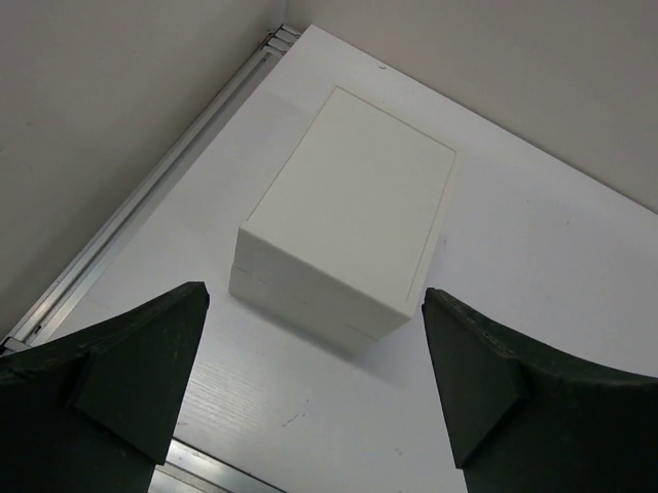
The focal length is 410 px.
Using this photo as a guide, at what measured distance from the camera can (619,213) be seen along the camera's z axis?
0.746 metres

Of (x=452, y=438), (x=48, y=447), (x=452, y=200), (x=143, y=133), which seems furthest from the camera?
(x=452, y=200)

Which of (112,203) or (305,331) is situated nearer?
(305,331)

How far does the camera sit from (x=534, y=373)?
0.072m

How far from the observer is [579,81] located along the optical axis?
25.66 inches

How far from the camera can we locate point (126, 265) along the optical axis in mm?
464

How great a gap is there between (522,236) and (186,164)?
20.82 inches

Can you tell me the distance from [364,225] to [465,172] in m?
0.379

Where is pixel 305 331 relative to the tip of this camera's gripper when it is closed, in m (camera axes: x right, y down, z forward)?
(-0.021, 0.079, 0.328)

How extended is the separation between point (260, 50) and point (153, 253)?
0.434 meters

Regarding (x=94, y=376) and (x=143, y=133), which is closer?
(x=94, y=376)

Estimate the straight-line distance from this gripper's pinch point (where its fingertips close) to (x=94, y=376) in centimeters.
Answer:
8.1

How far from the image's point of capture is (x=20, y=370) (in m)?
0.066

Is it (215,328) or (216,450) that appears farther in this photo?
(215,328)

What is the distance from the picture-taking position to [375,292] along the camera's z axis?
0.350 meters

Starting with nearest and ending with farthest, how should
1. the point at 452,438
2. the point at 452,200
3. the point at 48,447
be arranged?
the point at 48,447 < the point at 452,438 < the point at 452,200

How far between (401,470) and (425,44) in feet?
2.180

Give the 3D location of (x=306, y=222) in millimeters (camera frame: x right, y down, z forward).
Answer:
(-20, -25, 363)

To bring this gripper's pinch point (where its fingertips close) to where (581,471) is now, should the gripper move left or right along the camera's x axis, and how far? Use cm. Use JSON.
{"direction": "right", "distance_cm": 4.5}

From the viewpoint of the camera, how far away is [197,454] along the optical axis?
15.75 inches

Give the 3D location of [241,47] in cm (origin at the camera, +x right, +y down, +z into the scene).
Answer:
(-14.6, -33.6, 66.4)

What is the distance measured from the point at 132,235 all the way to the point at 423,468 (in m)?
0.435

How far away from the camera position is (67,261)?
0.479 meters

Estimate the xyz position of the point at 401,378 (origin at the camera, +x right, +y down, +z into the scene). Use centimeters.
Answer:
(8.8, 15.6, 49.1)

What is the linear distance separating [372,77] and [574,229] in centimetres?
44.4

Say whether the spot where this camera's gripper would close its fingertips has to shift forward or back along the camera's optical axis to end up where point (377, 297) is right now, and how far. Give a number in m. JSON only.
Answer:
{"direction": "forward", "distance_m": 0.199}

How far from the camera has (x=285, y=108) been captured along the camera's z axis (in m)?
0.638
